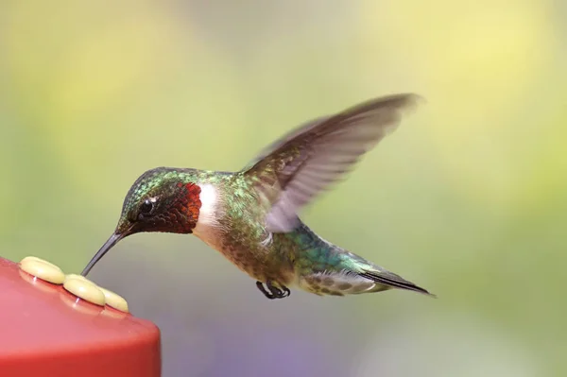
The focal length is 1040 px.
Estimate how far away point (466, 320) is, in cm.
33.4
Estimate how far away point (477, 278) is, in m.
0.334
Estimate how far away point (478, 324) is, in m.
0.333
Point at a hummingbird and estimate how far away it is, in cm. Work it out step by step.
Pixel: (274, 204)
Edge pixels: (81, 272), (419, 99)
Size in pixels = √((419 - 81)² + (272 - 99)²) = 380 px
Actual size ≈ 8.8 cm
Depth = focal length × actual size / size in pixels = 1040 × 8.8 / 380 = 24.1 cm
